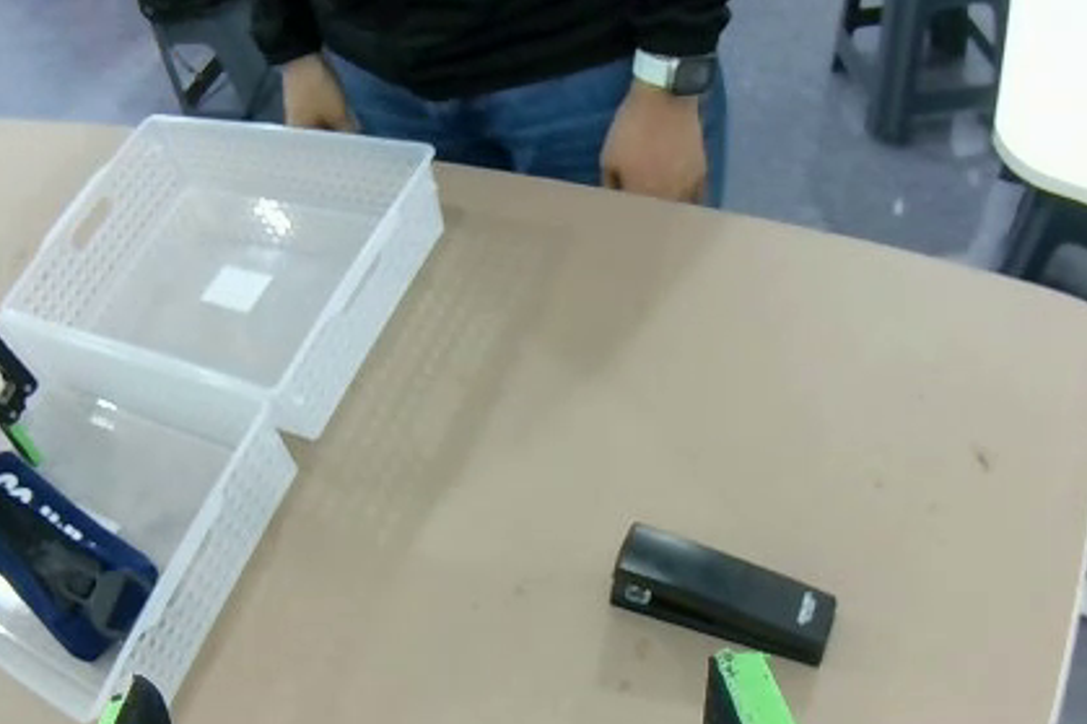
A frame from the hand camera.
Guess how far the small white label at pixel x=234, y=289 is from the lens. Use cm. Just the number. 68.1
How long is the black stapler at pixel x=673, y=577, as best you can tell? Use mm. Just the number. 110
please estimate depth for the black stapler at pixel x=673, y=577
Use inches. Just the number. 18.0
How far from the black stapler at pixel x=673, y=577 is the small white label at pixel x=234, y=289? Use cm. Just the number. 41.5
